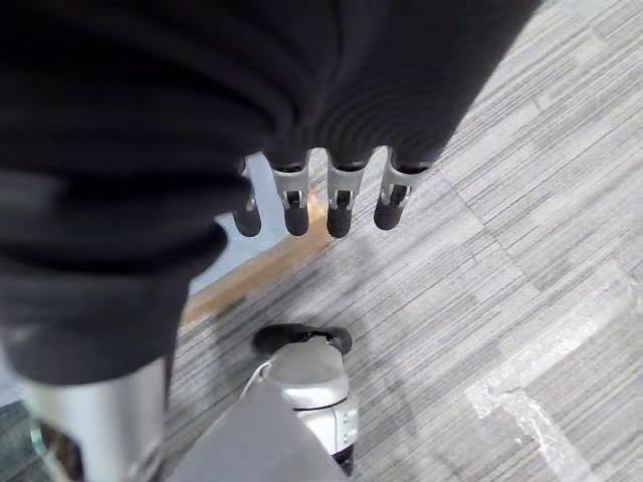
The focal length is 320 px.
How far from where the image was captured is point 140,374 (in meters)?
0.064

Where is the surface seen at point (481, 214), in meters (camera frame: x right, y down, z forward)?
(0.305, -0.075, 0.552)

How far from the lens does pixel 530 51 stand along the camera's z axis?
53.6 cm

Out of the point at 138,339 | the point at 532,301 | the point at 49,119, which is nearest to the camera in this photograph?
the point at 49,119

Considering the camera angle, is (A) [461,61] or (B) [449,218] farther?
(B) [449,218]

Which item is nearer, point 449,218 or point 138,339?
point 138,339

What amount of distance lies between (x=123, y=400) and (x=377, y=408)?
1.936ft

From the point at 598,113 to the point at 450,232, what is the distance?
0.305m

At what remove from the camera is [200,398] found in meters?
0.616

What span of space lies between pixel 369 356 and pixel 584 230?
1.367 feet

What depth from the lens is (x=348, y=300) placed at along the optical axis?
0.583 meters

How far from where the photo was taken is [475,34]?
0.211ft

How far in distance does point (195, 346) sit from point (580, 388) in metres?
0.678

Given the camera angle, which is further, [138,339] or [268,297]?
[268,297]

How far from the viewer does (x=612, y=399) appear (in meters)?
0.520

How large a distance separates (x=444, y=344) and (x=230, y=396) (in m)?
0.405

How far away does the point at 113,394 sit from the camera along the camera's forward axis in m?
0.061

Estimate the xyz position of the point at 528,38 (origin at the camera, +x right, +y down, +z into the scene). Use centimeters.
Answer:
(38.0, -37.4, 53.6)

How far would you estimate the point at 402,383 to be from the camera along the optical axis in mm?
568

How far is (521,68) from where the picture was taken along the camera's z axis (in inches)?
21.20

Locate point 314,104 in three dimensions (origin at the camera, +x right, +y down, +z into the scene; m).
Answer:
(0.002, -0.038, 0.078)

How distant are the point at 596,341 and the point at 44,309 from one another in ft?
2.352

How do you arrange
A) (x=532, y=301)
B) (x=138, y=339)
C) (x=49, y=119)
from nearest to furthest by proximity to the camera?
(x=49, y=119)
(x=138, y=339)
(x=532, y=301)
